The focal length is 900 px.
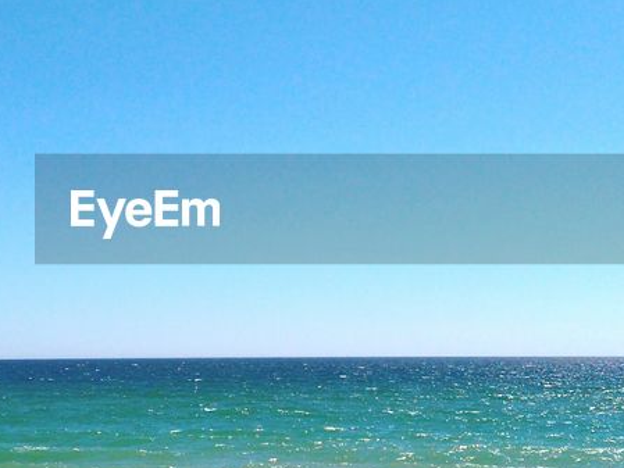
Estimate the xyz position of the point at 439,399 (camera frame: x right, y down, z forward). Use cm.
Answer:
(984, 1280, 7007)

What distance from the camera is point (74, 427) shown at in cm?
4596

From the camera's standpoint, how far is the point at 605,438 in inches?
1608

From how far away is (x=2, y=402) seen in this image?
65.4 m

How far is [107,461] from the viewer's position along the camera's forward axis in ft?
104

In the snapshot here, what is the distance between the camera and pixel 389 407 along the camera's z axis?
2382 inches

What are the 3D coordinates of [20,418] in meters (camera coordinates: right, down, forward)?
(-16.59, 10.52, 51.28)

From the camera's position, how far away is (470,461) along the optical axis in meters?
31.8

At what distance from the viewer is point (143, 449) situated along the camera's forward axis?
3567 centimetres

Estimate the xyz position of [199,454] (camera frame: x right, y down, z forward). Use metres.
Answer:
(-4.21, 8.26, 33.82)

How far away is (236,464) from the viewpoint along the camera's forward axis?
3106 centimetres

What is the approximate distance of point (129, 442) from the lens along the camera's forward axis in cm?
3836
